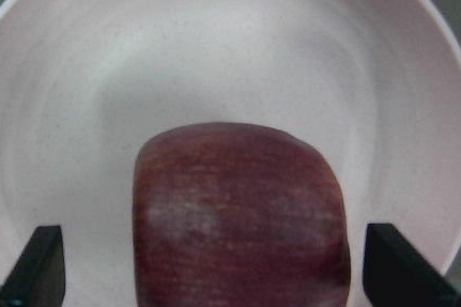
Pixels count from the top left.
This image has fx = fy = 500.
For the apple seen at column 243, row 262, what's the left/right correction for the gripper? (in mm) Return JSON. Positive means right. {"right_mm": 7}
What forward distance along the gripper's axis separates the fingertips from the plate seen at column 206, row 12? (in mm) Return JSON. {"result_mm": 46}
Could you tell me how far to the left or right the plate seen at column 206, row 12 is from the fingers? (in mm) Return JSON. Count right as positive. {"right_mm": -1}
